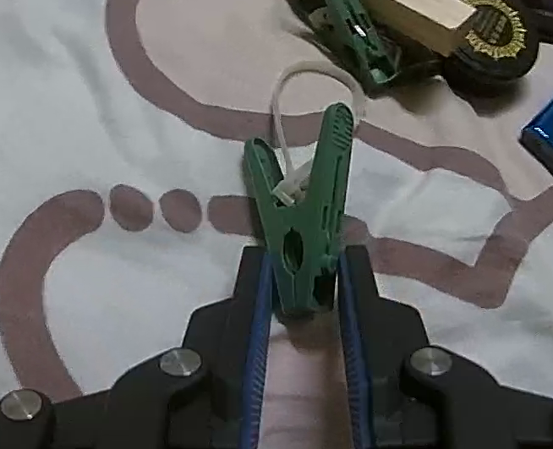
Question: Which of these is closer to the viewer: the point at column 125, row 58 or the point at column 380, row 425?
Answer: the point at column 380, row 425

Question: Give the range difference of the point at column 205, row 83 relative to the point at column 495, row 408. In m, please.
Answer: about 0.089m

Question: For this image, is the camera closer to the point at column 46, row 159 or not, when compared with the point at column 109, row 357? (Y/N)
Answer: N

